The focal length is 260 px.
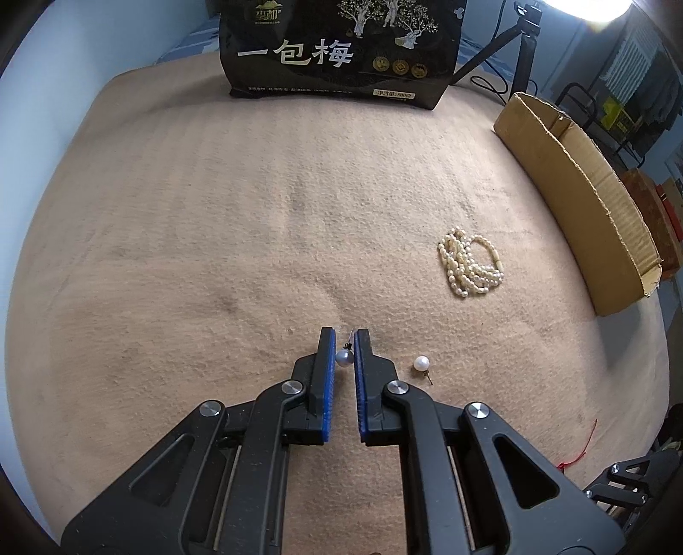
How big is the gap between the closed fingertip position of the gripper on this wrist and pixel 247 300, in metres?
0.055

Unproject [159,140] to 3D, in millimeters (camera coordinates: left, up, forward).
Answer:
(172, 121, 180)

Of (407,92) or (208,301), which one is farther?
(407,92)

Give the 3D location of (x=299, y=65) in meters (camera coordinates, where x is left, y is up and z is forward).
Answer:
(0.042, 0.197, 0.196)

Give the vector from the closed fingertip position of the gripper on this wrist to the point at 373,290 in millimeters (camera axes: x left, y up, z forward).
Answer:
(-18, 23, 18)

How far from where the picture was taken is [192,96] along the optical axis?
8.42 inches

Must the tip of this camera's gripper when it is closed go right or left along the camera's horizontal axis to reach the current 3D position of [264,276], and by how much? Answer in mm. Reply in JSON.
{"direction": "left", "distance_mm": 44}

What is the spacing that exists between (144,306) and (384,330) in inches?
5.63

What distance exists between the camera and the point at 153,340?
118mm

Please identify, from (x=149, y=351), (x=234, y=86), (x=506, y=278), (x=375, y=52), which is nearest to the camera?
(x=149, y=351)

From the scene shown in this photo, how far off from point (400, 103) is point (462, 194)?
0.135 m

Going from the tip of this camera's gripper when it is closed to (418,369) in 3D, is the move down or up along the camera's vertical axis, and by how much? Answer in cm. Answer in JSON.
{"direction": "down", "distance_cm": 1.8}

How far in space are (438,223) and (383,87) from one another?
162 mm

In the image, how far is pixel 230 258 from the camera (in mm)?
145

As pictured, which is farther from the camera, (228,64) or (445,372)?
(228,64)

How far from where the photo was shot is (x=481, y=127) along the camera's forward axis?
0.822 ft

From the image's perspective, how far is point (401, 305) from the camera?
5.78 inches

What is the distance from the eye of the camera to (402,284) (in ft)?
0.500

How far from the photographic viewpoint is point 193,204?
15.6cm

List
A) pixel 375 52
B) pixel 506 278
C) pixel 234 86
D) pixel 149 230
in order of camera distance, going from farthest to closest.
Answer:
pixel 234 86 → pixel 375 52 → pixel 506 278 → pixel 149 230

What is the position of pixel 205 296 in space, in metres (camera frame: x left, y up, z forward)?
(0.077, -0.015, 0.133)

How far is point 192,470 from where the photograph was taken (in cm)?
4.1

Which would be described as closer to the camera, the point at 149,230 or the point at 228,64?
the point at 149,230

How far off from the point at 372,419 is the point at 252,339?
0.083 metres

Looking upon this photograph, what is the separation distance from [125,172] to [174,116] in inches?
3.26

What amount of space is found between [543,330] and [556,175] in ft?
0.502

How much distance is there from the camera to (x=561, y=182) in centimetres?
17.8
